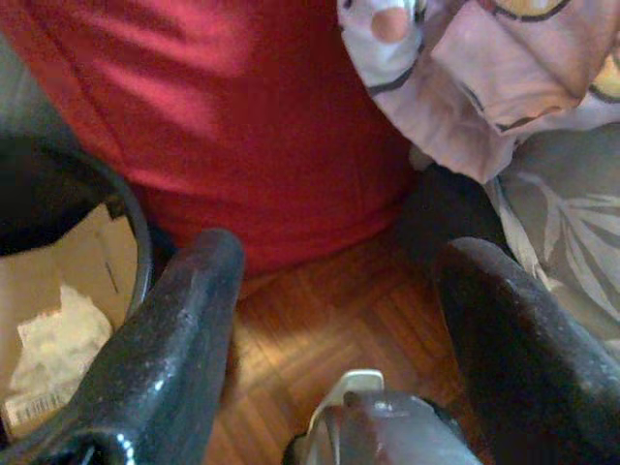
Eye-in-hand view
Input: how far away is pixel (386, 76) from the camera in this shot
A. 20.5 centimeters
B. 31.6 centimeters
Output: B
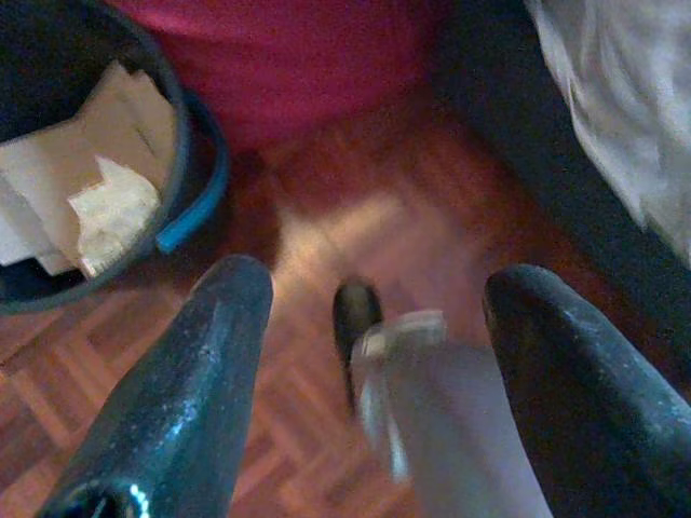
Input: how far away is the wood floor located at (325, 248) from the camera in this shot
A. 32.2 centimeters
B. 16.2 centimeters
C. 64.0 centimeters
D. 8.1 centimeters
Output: C
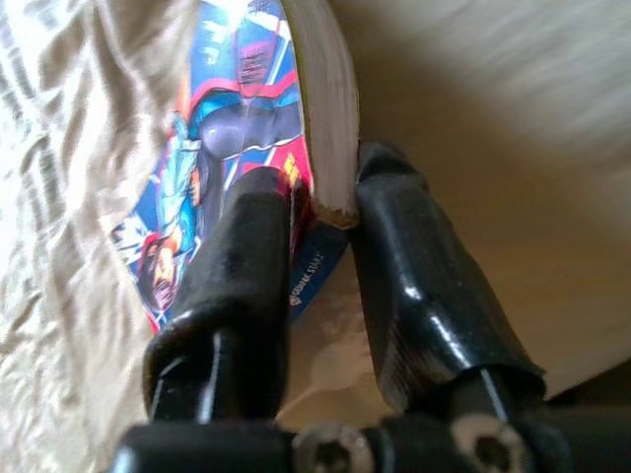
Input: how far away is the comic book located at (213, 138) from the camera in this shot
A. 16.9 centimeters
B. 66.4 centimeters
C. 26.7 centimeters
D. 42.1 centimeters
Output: A
